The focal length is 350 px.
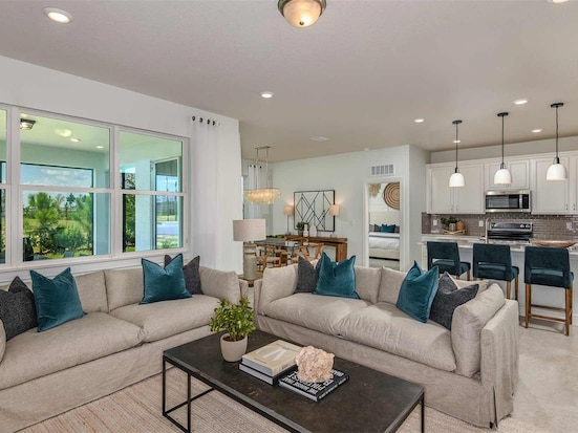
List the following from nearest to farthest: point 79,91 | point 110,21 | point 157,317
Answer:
point 110,21, point 157,317, point 79,91

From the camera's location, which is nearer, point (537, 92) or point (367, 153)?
point (537, 92)

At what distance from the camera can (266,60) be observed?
316 centimetres

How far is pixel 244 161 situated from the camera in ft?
29.5

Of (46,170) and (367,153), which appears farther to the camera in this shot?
(367,153)

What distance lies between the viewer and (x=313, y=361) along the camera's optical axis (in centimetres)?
191

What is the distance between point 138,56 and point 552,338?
5083mm

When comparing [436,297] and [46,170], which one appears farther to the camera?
[46,170]

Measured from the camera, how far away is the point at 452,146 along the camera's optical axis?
7.29 metres

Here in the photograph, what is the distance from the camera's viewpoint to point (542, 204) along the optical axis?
21.0 feet

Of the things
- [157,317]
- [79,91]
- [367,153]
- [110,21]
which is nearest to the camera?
[110,21]

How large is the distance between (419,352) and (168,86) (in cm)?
351

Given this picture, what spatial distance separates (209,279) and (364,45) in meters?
2.67

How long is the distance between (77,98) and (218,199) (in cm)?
200

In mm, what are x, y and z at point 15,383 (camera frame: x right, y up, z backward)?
(-1724, -1050, -2196)

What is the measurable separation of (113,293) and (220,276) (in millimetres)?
1018

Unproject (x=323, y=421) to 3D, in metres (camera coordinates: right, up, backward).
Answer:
(0.16, -0.95, -1.62)

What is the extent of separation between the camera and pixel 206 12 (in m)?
2.40

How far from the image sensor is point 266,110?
4.68 m

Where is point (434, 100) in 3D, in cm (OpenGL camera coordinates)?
(176, 141, -428)

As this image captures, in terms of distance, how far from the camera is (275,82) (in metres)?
3.68

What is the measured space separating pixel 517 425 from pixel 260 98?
12.5ft

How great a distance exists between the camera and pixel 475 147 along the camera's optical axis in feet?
24.0
